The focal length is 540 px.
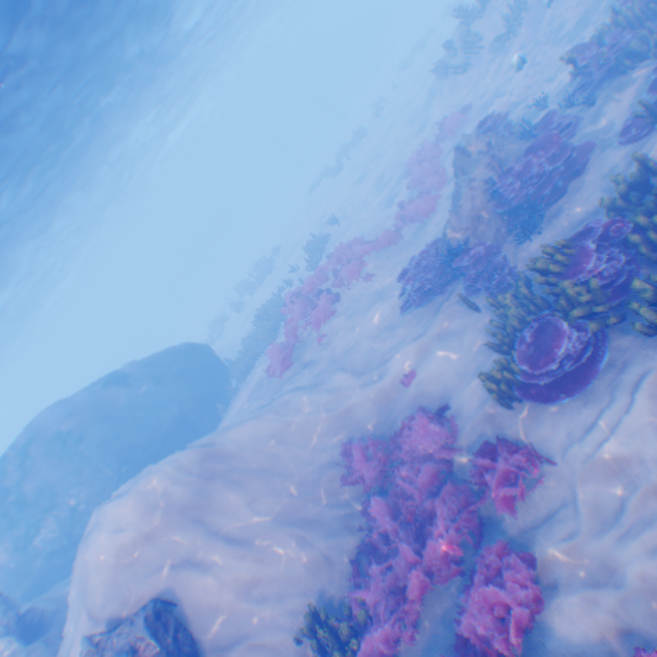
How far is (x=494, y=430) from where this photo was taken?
970 cm

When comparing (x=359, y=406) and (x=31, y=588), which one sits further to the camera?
(x=31, y=588)

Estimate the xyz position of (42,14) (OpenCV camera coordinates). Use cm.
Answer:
(-795, -876, 1440)

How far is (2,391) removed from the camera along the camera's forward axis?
7073 cm

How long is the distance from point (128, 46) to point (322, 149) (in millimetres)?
36163

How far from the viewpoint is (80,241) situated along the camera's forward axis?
45480 mm

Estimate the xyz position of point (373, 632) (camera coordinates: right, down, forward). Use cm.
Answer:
(66, 455, 842)

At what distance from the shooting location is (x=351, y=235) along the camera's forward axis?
25.2m

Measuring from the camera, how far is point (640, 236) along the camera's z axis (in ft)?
28.7

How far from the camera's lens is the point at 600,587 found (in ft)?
21.7

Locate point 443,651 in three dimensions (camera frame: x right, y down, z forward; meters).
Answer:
(1.63, 4.55, 7.97)

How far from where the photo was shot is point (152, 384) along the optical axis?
21951 millimetres

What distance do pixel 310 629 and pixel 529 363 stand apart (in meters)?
5.68

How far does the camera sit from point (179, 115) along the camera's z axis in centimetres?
4727

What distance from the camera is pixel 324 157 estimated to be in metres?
50.9

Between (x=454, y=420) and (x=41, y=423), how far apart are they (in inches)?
687

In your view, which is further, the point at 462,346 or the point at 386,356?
the point at 386,356

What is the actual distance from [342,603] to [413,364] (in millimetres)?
5468

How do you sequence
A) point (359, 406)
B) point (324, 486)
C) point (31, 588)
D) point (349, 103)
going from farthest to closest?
point (349, 103), point (31, 588), point (359, 406), point (324, 486)

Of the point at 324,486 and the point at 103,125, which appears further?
the point at 103,125

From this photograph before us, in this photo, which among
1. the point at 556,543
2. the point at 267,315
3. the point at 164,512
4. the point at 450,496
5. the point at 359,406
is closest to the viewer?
the point at 556,543

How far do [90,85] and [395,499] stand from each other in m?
20.6

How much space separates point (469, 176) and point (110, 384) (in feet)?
52.4
